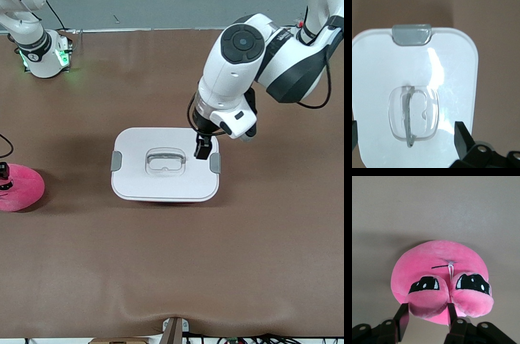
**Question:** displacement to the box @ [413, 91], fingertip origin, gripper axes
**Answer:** right by 5 millimeters, up by 4 millimeters, forward by 145 millimeters

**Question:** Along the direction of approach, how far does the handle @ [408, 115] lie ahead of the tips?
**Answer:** about 144 millimeters

